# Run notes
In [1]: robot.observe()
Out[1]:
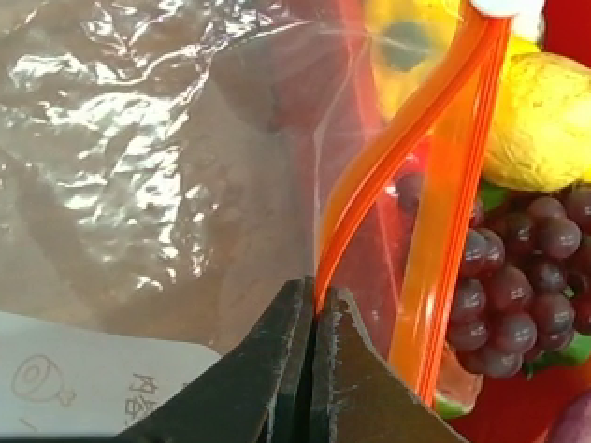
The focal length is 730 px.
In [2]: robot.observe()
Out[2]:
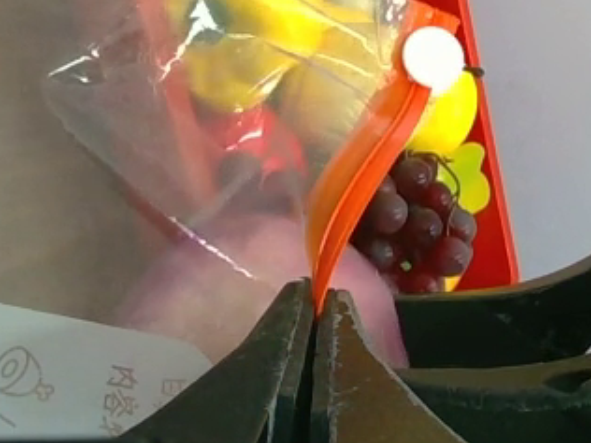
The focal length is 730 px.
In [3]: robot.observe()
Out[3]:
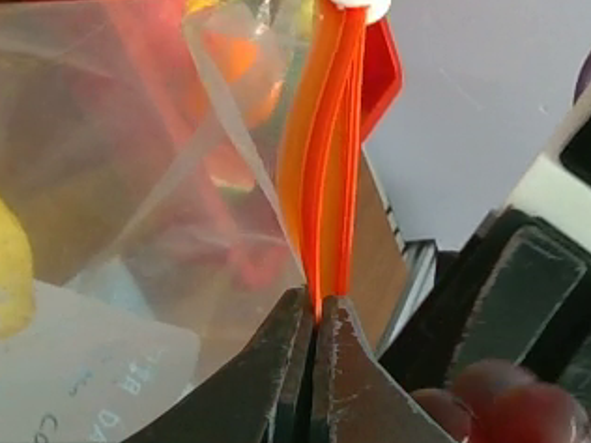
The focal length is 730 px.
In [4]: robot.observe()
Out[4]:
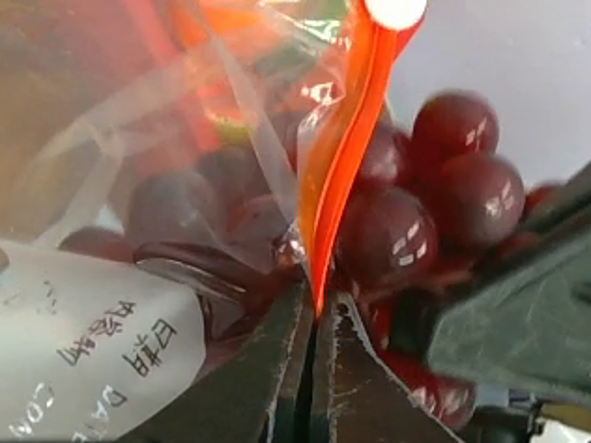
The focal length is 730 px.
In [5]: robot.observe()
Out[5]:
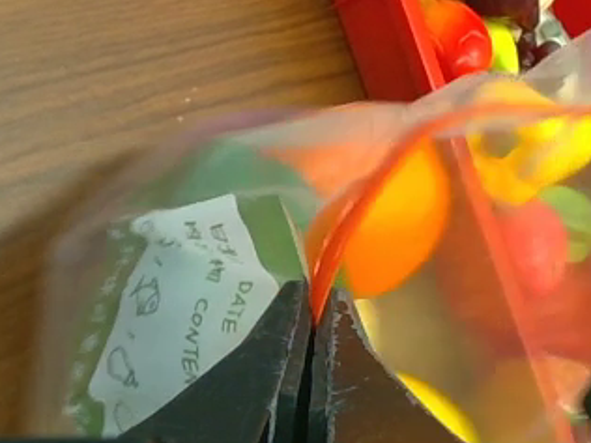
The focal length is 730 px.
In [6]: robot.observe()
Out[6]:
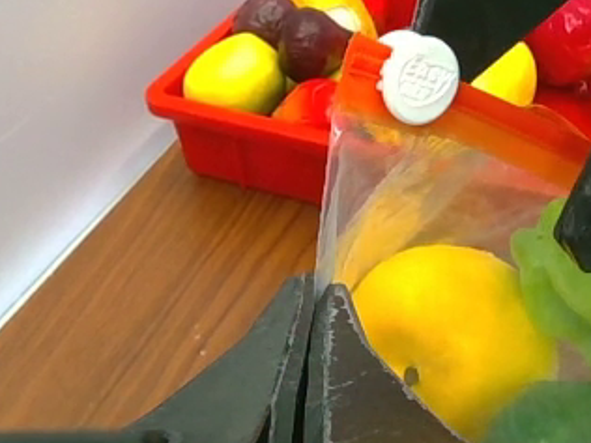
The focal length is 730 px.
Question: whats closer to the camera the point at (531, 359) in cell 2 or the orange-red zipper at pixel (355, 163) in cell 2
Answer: The orange-red zipper at pixel (355, 163) in cell 2.

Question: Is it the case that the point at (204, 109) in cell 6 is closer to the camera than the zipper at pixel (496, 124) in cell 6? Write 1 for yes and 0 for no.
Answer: 0

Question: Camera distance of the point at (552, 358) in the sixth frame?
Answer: 15.9 centimetres.

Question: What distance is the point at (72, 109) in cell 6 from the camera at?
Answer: 53.0 centimetres.

